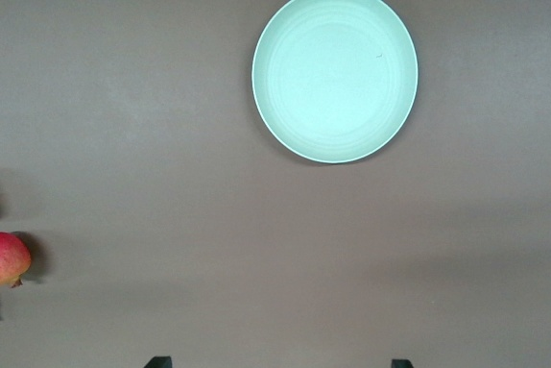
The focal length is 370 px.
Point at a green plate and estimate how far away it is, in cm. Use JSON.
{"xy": [335, 78], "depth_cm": 51.9}
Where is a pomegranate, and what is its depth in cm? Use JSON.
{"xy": [11, 259], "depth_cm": 54.0}
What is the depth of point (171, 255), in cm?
58.9
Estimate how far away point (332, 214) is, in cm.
56.8
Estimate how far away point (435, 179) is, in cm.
55.2
